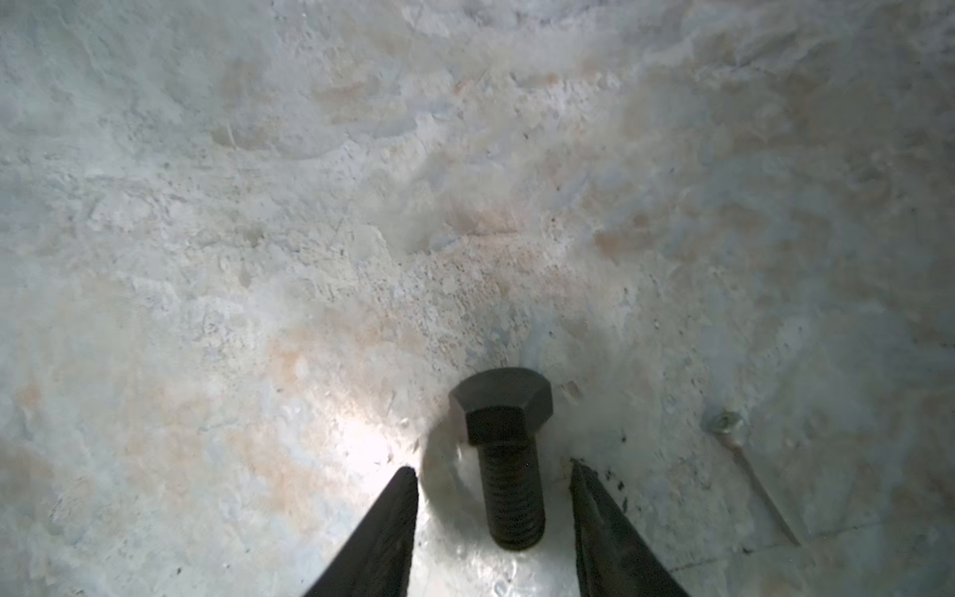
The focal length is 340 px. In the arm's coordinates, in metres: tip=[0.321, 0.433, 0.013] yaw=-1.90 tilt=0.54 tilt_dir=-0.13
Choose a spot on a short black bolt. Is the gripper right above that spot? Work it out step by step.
Short black bolt: pixel (509, 455)
Spot straight below the gripper: (484, 486)
Error right in the image ≈ 0.007 m
Error up in the image ≈ 0.012 m
Image right, in the arm's axes = (cos(yaw), sin(yaw)) = (cos(-1.90), sin(-1.90)) = (-0.323, -0.946)
Image up, in the arm's axes = (-sin(yaw), cos(yaw)) = (0.946, -0.323)
Move = error right × image right + error up × image up = 0.007 × (-0.323, -0.946) + 0.012 × (0.946, -0.323) = (0.009, -0.010) m
Target = tip + move = (0.321, 0.433) + (0.009, -0.010) = (0.330, 0.423) m
Distance to move = √(0.009² + (-0.010)²) = 0.013 m
Lined up (within 0.02 m)? 0.013 < 0.02, so yes
